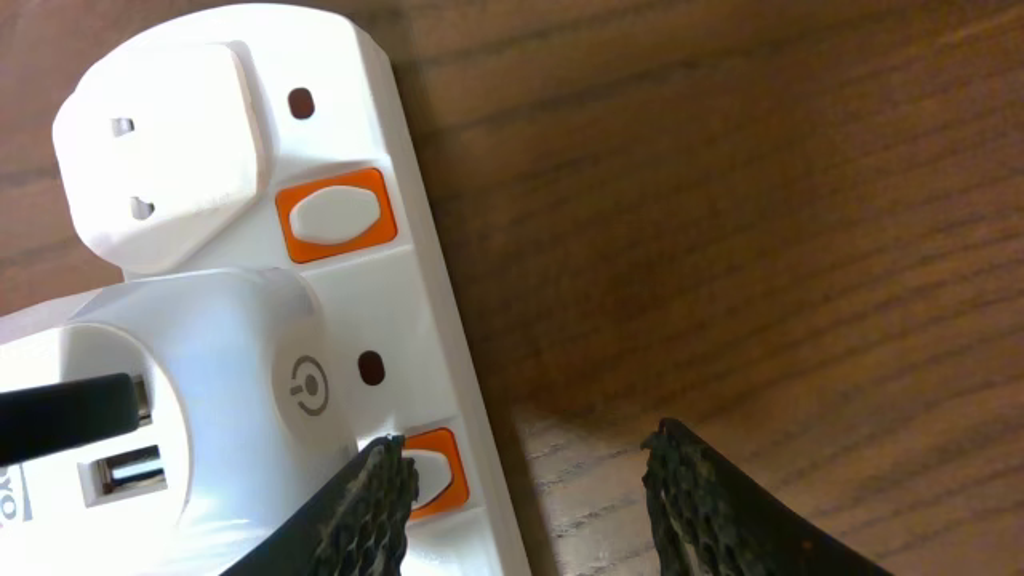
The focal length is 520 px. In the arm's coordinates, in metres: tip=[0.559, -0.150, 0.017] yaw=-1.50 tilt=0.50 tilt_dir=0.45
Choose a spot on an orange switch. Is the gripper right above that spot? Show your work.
Orange switch: at (436, 471)
Where the gripper would land: (529, 439)
Gap right in the image ≈ -0.015 m
Gap up in the image ≈ -0.002 m
Image right, in the arm's axes = (cos(yaw), sin(yaw)) = (cos(-1.50), sin(-1.50)) = (0.071, -0.997)
Image up, in the arm's axes = (-sin(yaw), cos(yaw)) = (0.997, 0.071)
Move = gap right × image right + gap up × image up = -0.015 × (0.071, -0.997) + (-0.002) × (0.997, 0.071) = (-0.003, 0.015) m
New position = tip + move = (0.559, -0.150) + (-0.003, 0.015) = (0.556, -0.135) m
Distance to move = √((-0.003)² + 0.015²) = 0.015 m
Lined up (within 0.02 m)? 0.015 < 0.02, so yes
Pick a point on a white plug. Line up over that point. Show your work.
White plug: at (160, 152)
Where the gripper would land: (529, 439)
Gap right in the image ≈ -0.072 m
Gap up in the image ≈ 0.062 m
Image right, in the arm's axes = (cos(yaw), sin(yaw)) = (cos(-1.50), sin(-1.50)) = (0.071, -0.997)
Image up, in the arm's axes = (-sin(yaw), cos(yaw)) = (0.997, 0.071)
Move = gap right × image right + gap up × image up = -0.072 × (0.071, -0.997) + 0.062 × (0.997, 0.071) = (0.057, 0.076) m
New position = tip + move = (0.559, -0.150) + (0.057, 0.076) = (0.616, -0.074) m
Distance to move = √(0.057² + 0.076²) = 0.095 m
Lined up to begin with (within 0.02 m)? 0.095 ≥ 0.02, so no
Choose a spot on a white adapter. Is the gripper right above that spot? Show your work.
White adapter: at (148, 380)
Where the gripper would land: (529, 439)
Gap right in the image ≈ -0.044 m
Gap up in the image ≈ 0.021 m
Image right, in the arm's axes = (cos(yaw), sin(yaw)) = (cos(-1.50), sin(-1.50)) = (0.071, -0.997)
Image up, in the arm's axes = (-sin(yaw), cos(yaw)) = (0.997, 0.071)
Move = gap right × image right + gap up × image up = -0.044 × (0.071, -0.997) + 0.021 × (0.997, 0.071) = (0.018, 0.045) m
New position = tip + move = (0.559, -0.150) + (0.018, 0.045) = (0.577, -0.105) m
Distance to move = √(0.018² + 0.045²) = 0.048 m
Lined up (within 0.02 m)? 0.048 ≥ 0.02, so no
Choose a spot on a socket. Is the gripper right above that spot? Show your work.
Socket: at (240, 320)
Where the gripper would land: (529, 439)
Gap right in the image ≈ -0.034 m
Gap up in the image ≈ 0.029 m
Image right, in the arm's axes = (cos(yaw), sin(yaw)) = (cos(-1.50), sin(-1.50)) = (0.071, -0.997)
Image up, in the arm's axes = (-sin(yaw), cos(yaw)) = (0.997, 0.071)
Move = gap right × image right + gap up × image up = -0.034 × (0.071, -0.997) + 0.029 × (0.997, 0.071) = (0.026, 0.036) m
New position = tip + move = (0.559, -0.150) + (0.026, 0.036) = (0.585, -0.114) m
Distance to move = √(0.026² + 0.036²) = 0.044 m
Lined up (within 0.02 m)? 0.044 ≥ 0.02, so no
